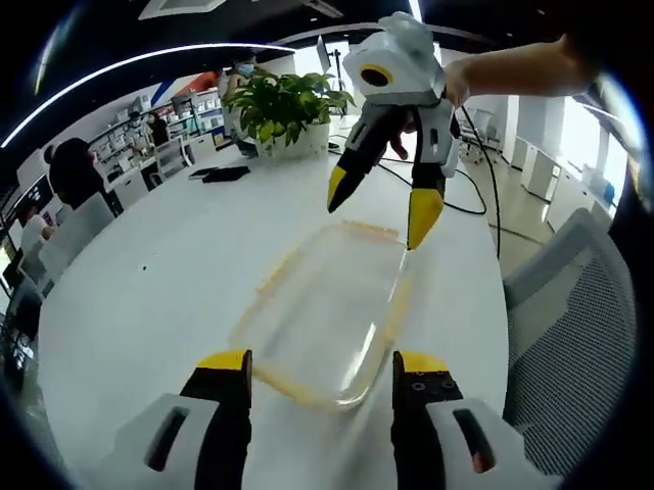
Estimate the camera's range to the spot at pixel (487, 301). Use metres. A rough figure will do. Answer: approx. 0.21 metres
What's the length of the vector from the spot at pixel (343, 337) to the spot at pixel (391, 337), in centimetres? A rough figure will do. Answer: approx. 5 centimetres
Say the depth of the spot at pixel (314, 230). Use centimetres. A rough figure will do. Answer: approx. 35 centimetres
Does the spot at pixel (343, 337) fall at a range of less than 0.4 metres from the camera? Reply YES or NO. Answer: YES
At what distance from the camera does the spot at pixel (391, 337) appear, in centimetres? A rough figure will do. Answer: approx. 20 centimetres
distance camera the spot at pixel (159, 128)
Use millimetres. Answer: approx. 2817 millimetres
